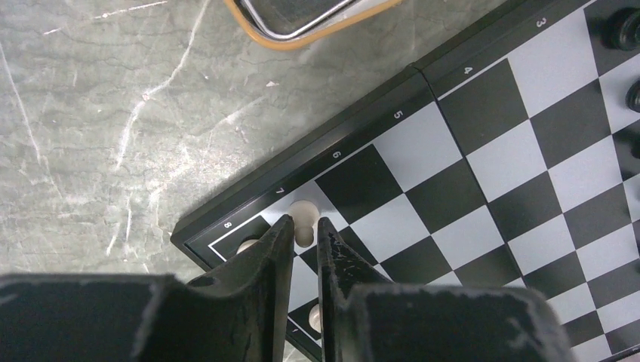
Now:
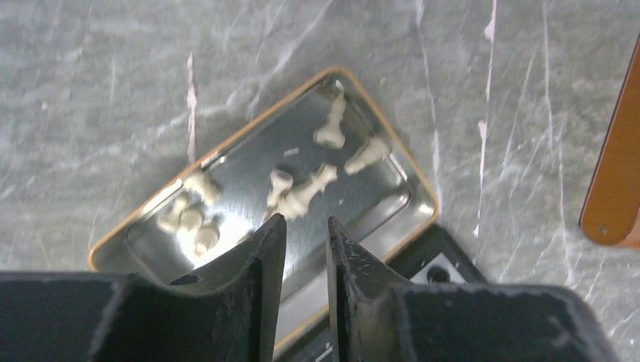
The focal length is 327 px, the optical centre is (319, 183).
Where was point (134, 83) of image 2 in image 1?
out of view
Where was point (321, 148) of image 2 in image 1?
out of view
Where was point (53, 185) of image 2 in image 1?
out of view
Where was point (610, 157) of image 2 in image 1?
out of view
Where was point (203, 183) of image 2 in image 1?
out of view
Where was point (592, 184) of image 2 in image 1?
out of view
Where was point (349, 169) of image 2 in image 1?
out of view
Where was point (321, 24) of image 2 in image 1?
out of view
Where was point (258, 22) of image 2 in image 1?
out of view
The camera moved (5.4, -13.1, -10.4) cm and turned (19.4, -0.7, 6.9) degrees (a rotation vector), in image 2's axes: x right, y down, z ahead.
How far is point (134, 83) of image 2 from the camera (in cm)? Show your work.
In image 1: out of view, so can't triangulate
Estimated depth ≈ 22.3 cm
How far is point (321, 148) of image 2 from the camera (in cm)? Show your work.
In image 1: out of view, so can't triangulate
Estimated depth ≈ 24.0 cm
